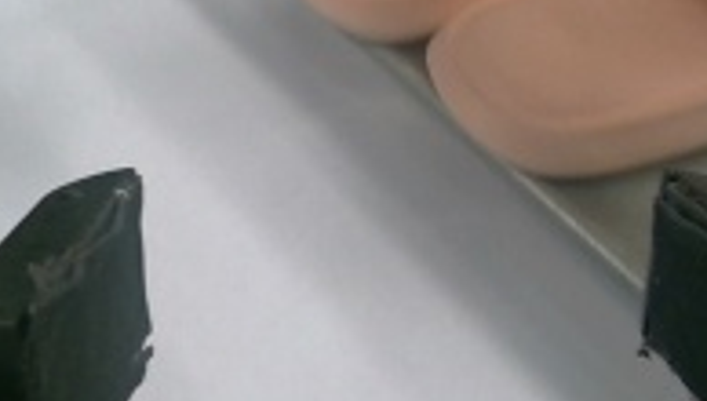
(1) Give me the range from the camera to the spot at (344, 322). Reply in plain English.
Solution: The spot at (344, 322) is at a depth of 27.6 centimetres.
(2) So how far away from us is the spot at (187, 246) in this picture? Reply in plain English.
Solution: From the viewpoint of this photo, the spot at (187, 246) is 29.4 centimetres away.
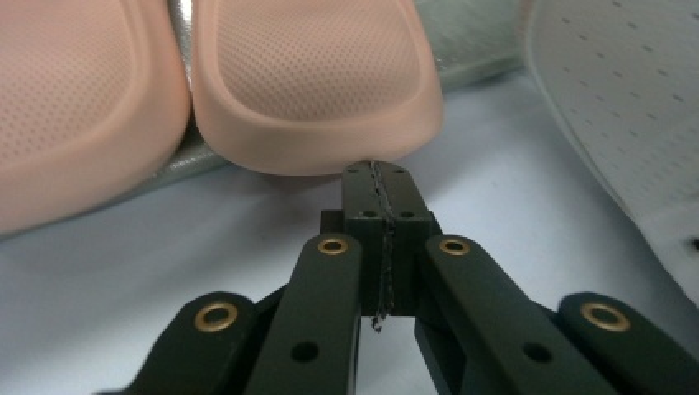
(3) Give me the range from the camera to the spot at (201, 153). Reply in plain English.
Solution: The spot at (201, 153) is at a depth of 13.2 centimetres.
(4) So how far away from us is the spot at (403, 195) in this picture? Reply in plain English.
Solution: From the viewpoint of this photo, the spot at (403, 195) is 9.0 centimetres away.
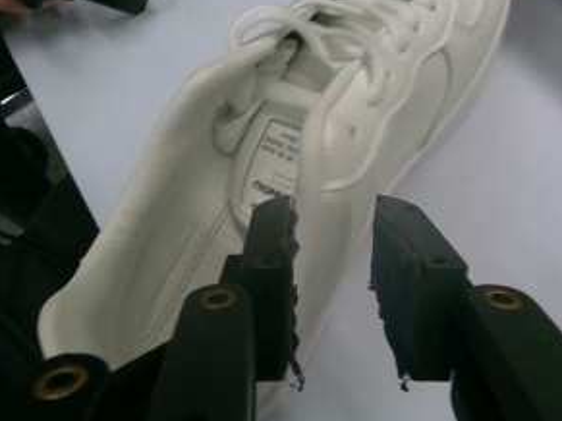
(5) Give me the range from the camera to the spot at (396, 217). Reply in plain English.
Solution: The spot at (396, 217) is at a depth of 9.7 centimetres.
(6) So how far away from us is the spot at (437, 317) in this picture? Reply in plain English.
Solution: From the viewpoint of this photo, the spot at (437, 317) is 7.8 centimetres away.
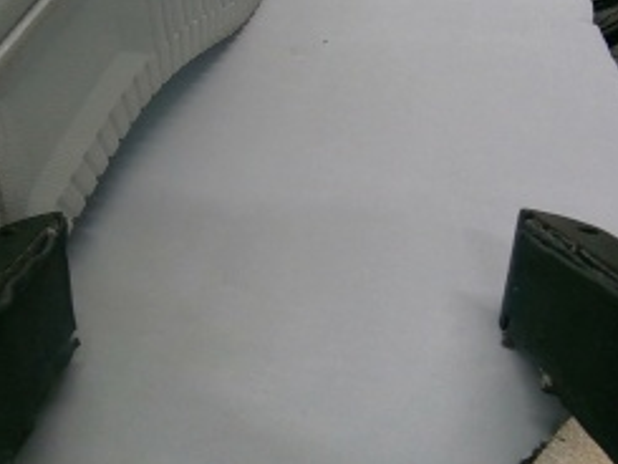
(7) Give me the range from the camera to the spot at (573, 339). Reply in plain English.
Solution: The spot at (573, 339) is at a depth of 8.1 centimetres.
(8) So how far away from us is the spot at (465, 160) in this picture? Reply in plain English.
Solution: From the viewpoint of this photo, the spot at (465, 160) is 13.6 centimetres away.
